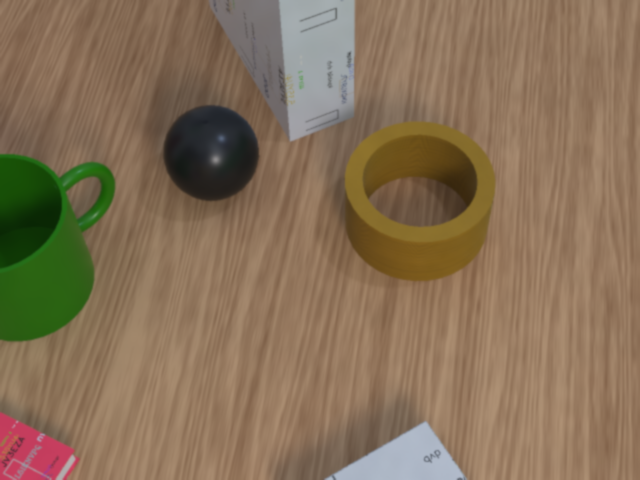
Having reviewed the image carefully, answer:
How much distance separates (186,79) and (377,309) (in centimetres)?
25.0

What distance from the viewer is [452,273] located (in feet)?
2.320

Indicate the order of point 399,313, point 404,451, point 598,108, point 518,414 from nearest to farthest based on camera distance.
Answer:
point 404,451
point 518,414
point 399,313
point 598,108

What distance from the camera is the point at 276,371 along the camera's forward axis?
671 mm

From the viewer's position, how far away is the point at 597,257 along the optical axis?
712mm

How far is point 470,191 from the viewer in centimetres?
72.0

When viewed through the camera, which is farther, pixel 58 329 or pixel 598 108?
pixel 598 108

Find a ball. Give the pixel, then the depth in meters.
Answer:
(211, 152), 0.695 meters

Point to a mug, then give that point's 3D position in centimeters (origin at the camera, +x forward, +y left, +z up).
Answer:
[61,262], at (65.1, 16.1, -1.4)

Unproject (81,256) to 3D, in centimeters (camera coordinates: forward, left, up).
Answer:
(67.9, 15.5, -1.1)

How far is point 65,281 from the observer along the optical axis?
26.19 inches

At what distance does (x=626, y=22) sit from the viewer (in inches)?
32.77

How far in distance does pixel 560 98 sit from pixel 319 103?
0.610 feet

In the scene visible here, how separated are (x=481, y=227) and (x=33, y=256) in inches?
11.20

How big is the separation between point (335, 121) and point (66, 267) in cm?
23.4

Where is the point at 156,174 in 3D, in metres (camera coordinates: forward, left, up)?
(0.761, 0.119, 0.048)

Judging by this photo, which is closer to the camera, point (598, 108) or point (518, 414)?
point (518, 414)

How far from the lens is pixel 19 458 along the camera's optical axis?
62.7cm

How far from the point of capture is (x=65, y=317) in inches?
27.09
